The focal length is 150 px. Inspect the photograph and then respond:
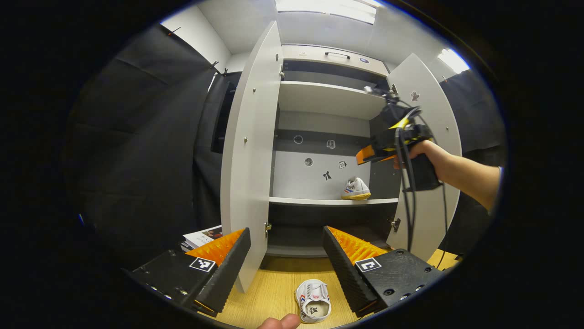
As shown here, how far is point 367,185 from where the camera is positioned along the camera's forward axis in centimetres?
67.9

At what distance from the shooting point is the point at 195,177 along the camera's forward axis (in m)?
0.810

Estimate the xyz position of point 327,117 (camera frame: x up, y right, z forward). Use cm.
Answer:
(27.9, 18.9, 68.6)

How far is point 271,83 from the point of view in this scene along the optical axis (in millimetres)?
334

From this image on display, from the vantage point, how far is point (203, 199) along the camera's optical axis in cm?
83.4

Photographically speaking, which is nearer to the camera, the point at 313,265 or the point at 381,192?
the point at 313,265

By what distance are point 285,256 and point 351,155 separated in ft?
1.931

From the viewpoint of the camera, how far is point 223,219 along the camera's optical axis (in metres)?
0.164

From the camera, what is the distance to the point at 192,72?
609mm

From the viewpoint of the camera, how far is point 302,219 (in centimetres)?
65.0

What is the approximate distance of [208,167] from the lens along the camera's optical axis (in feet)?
2.717

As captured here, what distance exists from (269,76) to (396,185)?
1.903 feet

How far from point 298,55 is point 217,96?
0.724 m

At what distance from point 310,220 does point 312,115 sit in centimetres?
58.5

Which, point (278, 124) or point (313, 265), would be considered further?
point (278, 124)

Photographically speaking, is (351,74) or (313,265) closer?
(313,265)

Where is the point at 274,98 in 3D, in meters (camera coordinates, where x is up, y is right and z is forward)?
(0.232, -0.047, 0.393)
